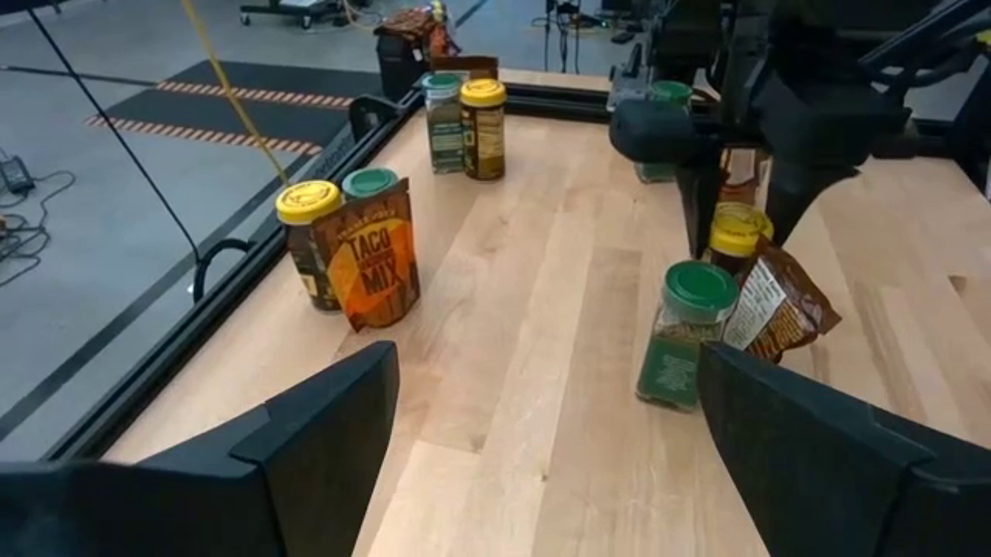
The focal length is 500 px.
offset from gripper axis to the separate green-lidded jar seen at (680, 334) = 4.0 in to the right; 3.2 in down
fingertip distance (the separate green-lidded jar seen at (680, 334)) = 9.0 in
